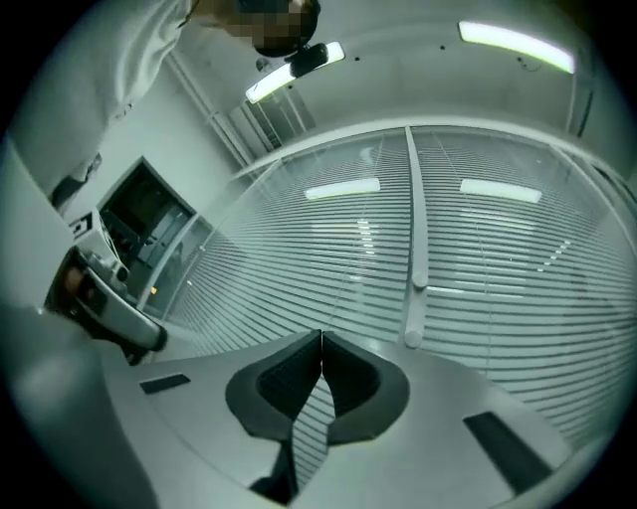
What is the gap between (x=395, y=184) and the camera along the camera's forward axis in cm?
52.6

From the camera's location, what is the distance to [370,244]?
1.398 feet

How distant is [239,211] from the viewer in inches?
44.14

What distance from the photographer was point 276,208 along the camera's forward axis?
0.836 metres

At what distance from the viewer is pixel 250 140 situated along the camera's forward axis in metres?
1.986

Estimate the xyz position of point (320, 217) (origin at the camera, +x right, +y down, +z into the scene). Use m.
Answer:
(0.003, -0.154, 0.602)

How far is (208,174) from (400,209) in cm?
276.6

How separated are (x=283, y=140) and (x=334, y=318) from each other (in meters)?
2.865

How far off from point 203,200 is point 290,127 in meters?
1.786

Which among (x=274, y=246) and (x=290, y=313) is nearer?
(x=290, y=313)

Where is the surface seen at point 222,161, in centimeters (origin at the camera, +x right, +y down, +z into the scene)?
(-166.8, -159.4, 204.8)

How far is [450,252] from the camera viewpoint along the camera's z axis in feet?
0.949

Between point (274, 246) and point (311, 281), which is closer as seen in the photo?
point (311, 281)

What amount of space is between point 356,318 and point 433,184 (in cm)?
51.9

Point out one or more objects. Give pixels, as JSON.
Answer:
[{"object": "slats", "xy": [498, 259]}, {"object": "dark screen", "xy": [144, 224]}]

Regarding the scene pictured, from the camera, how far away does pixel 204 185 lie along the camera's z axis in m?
1.886

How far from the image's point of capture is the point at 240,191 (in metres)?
1.649

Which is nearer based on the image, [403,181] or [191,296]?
[403,181]
